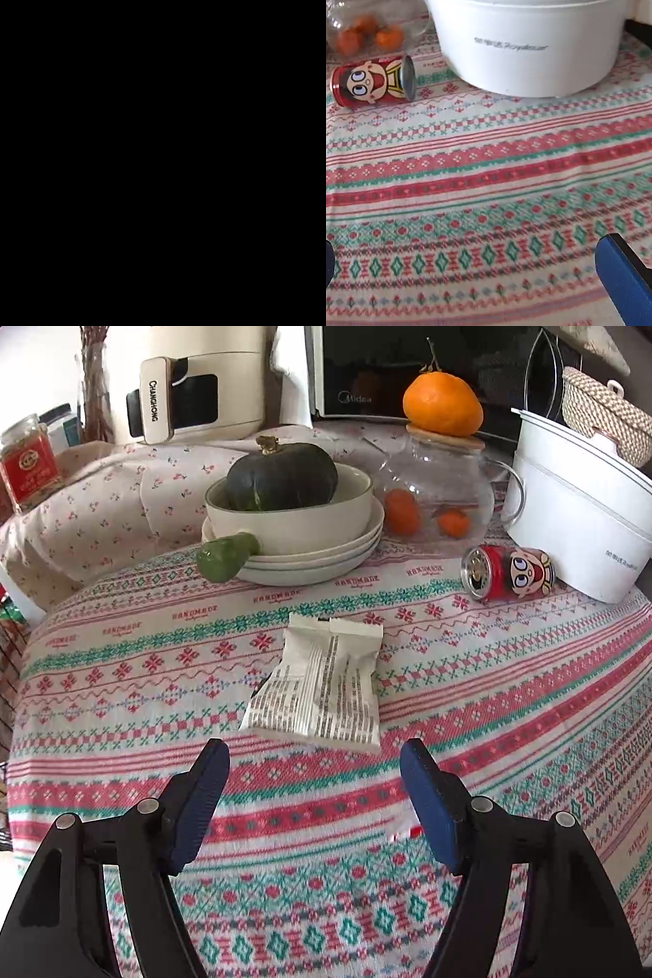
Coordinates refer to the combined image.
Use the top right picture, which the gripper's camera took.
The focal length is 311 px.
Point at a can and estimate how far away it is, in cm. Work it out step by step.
Position in the image: (372, 84)
Endpoints: (370, 60), (376, 103)
Size in pixels = sqrt((376 - 370)^2 + (103 - 60)^2) = 43 px
True size: about 4.6 cm
Distance from the camera = focal length * true size / size in pixels = 311 * 4.6 / 43 = 33.3 cm
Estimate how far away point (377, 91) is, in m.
0.313
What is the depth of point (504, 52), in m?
0.270
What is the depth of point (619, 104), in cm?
30.2
